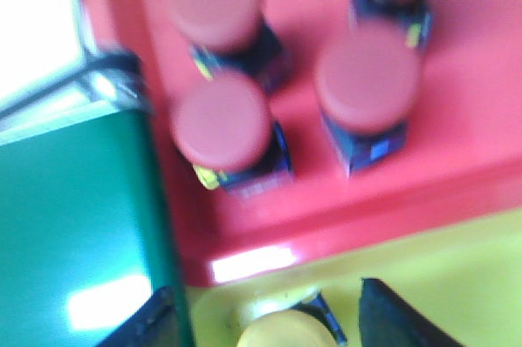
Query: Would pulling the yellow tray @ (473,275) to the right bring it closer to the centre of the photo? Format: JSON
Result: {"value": "no"}
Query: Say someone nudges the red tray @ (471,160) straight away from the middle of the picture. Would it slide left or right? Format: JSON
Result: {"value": "right"}
